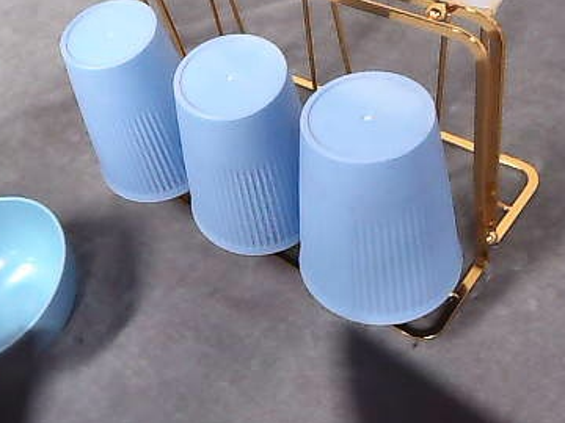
Hey, the gripper's getting a bit close to the cup — which way should it scoot sideways to line up? Format: JSON
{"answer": "right"}
jaws left of the gold rack at (449, 28)? Format: JSON
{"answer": true}
Should the gripper move down or up in the image if it needs to back off from the gold rack at (449, 28)? Format: JSON
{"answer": "down"}
quick one: in the image, would the cup go down or up to get to the gold rack at (449, 28)? Format: JSON
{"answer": "up"}
